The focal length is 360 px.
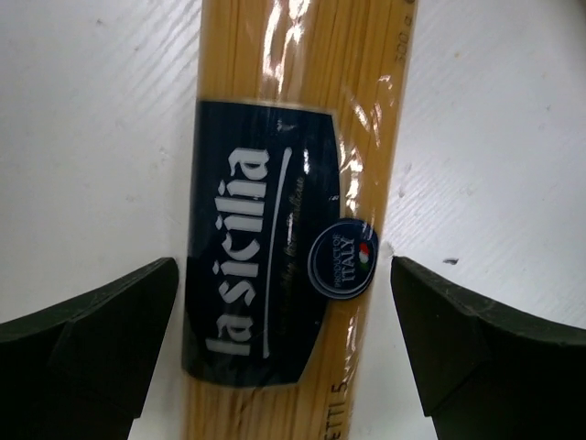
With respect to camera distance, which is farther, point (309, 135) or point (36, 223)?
point (36, 223)

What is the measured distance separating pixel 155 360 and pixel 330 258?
0.073 metres

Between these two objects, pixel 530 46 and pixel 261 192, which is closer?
pixel 261 192

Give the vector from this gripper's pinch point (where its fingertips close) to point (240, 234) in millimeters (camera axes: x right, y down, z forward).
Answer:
(-13, -13, -26)

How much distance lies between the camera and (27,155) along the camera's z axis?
0.443ft

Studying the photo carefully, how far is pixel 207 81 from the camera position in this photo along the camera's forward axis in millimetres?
119

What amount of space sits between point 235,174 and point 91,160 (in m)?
0.063

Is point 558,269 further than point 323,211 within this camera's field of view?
Yes

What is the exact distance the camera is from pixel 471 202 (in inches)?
6.48

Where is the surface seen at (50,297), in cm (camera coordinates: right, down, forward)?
(-10.1, 3.0, 14.7)

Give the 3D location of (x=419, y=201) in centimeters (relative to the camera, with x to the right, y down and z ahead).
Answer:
(5.6, -1.1, 16.1)

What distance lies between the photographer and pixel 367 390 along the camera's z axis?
17.6 centimetres

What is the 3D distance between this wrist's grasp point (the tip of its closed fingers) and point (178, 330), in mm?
56

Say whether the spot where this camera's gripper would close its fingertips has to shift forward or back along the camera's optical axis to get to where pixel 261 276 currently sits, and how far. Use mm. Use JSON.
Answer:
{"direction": "back", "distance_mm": 23}

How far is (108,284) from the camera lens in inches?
4.34

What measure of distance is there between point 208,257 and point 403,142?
3.74 inches

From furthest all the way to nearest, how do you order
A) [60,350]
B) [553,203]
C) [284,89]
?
[553,203], [284,89], [60,350]

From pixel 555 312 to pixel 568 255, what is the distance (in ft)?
0.100

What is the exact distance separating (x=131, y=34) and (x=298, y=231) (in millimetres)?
96

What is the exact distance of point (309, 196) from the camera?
0.124m

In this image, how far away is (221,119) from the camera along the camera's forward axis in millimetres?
118

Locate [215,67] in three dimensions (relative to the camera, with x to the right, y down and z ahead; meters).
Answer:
(-0.026, -0.051, 0.116)

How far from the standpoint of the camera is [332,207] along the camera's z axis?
12.7 centimetres

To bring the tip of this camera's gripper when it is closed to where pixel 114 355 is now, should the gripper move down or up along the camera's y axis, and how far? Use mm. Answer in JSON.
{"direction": "down", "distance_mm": 20}

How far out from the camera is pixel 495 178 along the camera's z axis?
164 millimetres

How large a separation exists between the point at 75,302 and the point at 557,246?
0.205 metres

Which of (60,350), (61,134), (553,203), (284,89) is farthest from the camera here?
(553,203)
